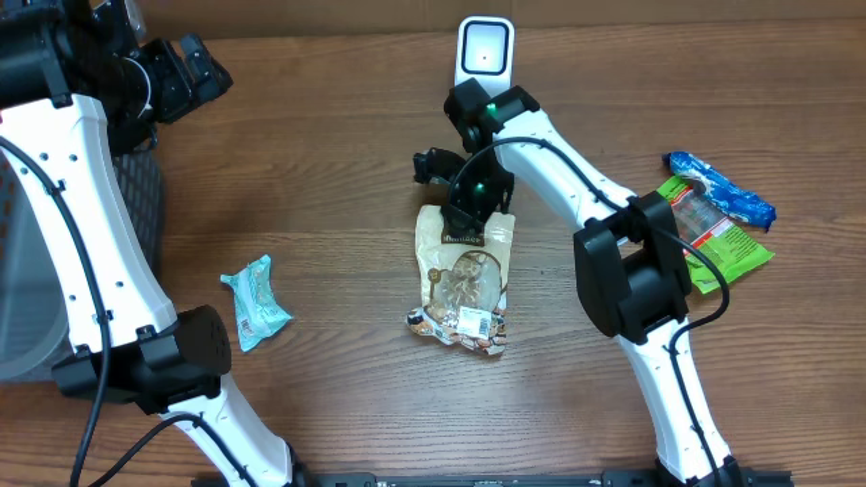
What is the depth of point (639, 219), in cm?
59.5
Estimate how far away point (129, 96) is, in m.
0.539
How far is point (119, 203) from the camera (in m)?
0.463
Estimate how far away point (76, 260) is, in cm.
43.3
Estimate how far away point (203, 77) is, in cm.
60.3
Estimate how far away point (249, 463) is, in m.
0.626
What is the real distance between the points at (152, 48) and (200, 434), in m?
0.367
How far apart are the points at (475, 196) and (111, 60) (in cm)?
46.5
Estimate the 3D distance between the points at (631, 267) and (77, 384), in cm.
48.0
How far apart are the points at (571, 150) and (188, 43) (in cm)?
39.7
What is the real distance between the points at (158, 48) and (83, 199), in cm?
21.9
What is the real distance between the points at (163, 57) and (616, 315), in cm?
49.3
